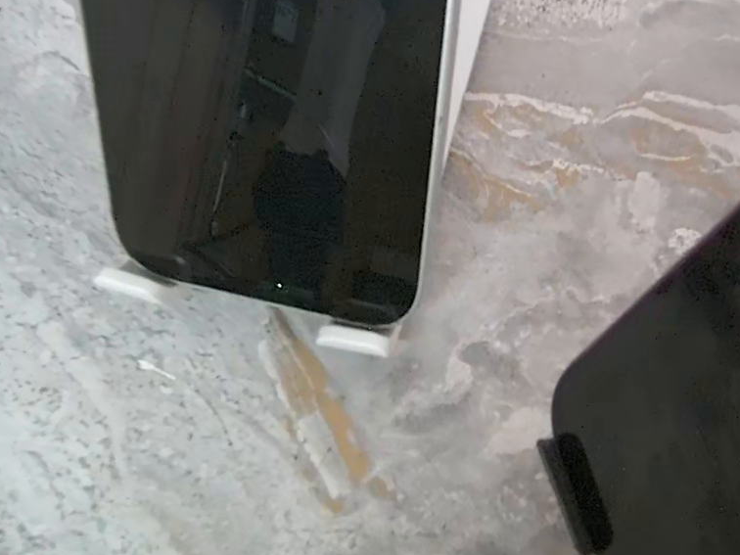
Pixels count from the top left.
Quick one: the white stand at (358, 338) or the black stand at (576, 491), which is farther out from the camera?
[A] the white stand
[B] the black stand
[A] the white stand
